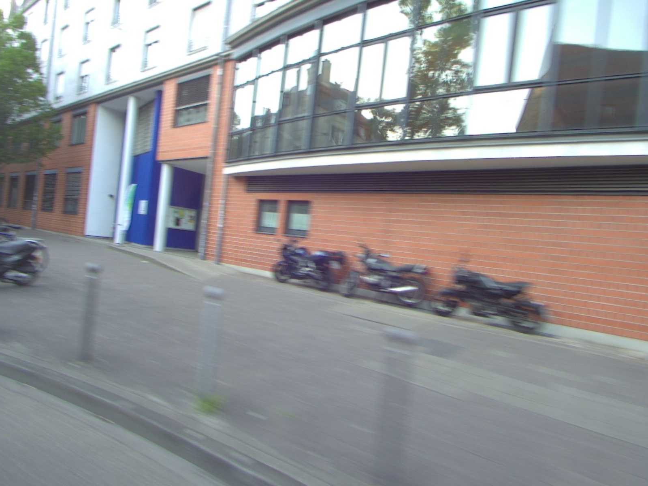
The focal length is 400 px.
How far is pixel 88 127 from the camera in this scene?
21.1 metres

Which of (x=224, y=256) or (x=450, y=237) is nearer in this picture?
(x=450, y=237)

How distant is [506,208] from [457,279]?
6.08 feet

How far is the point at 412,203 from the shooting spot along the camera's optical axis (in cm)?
956

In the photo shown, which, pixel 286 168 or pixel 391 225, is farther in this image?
pixel 286 168

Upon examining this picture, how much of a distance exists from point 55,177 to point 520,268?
1115 inches

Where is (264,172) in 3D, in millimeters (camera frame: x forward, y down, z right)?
(11963, -2035, -1801)

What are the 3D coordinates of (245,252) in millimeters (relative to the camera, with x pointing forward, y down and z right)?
(12971, 286, -2586)

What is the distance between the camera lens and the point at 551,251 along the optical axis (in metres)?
7.79

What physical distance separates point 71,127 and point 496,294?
24.7 m

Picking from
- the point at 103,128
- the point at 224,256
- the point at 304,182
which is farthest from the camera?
the point at 103,128

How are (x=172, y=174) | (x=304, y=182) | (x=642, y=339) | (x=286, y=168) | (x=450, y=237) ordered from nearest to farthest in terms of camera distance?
(x=642, y=339) < (x=450, y=237) < (x=286, y=168) < (x=304, y=182) < (x=172, y=174)

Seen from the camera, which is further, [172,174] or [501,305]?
[172,174]

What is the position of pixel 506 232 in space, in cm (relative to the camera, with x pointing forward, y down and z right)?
(827, -20, 369)

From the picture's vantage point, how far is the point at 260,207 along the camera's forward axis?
1288cm

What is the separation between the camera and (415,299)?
929 cm

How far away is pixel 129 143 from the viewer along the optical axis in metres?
18.8

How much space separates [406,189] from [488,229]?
7.04ft

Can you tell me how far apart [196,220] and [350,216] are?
1098 centimetres

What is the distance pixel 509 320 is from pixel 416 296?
2.29m

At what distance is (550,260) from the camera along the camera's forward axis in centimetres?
778

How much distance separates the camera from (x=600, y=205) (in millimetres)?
7398

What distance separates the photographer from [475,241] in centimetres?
864
